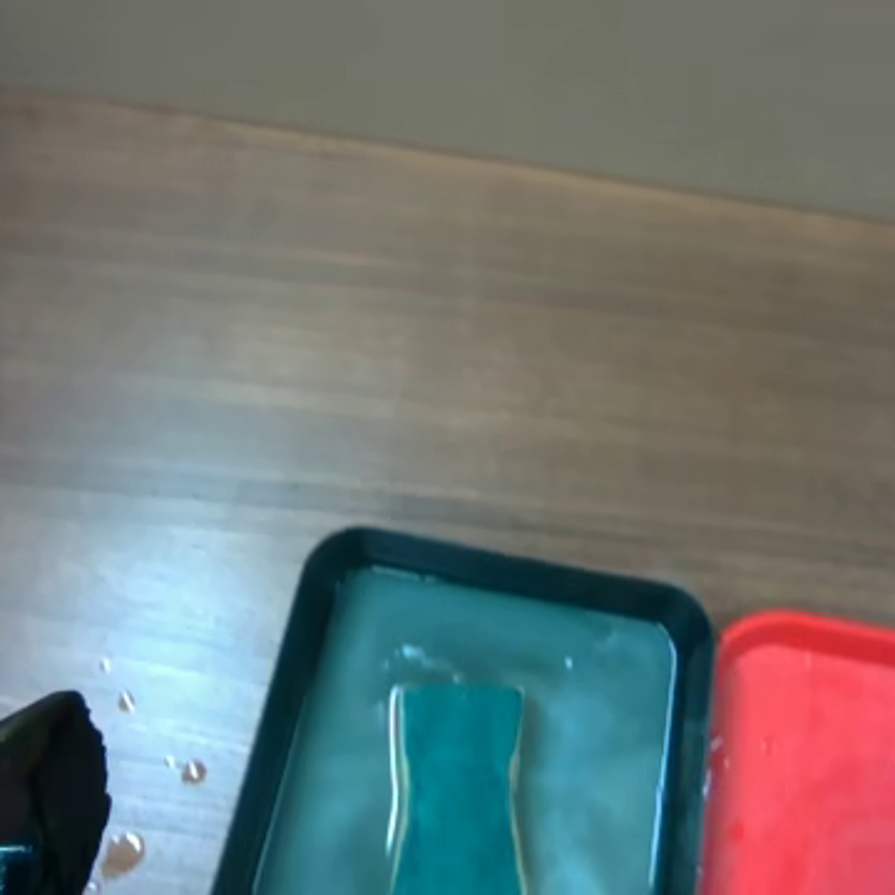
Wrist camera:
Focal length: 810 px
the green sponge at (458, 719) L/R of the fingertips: left
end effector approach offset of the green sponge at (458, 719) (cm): 19.0
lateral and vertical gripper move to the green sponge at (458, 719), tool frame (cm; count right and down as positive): [-2.0, 18.6]
